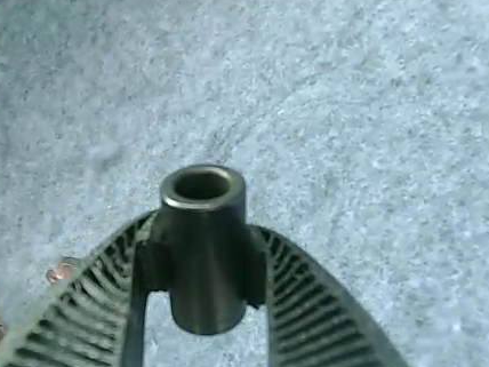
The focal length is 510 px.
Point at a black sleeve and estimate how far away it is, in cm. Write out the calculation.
Pixel: (202, 237)
Opposite edges: (185, 167), (218, 333)
Size in the image = √((218 - 185)² + (333 - 167)²) = 169 px
Physical size ≈ 3.8 cm
Depth = focal length × physical size / size in the image = 510 × 3.8 / 169 = 11.5 cm
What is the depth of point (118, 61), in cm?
25.5
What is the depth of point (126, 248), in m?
0.109
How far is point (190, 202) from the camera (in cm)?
10.5
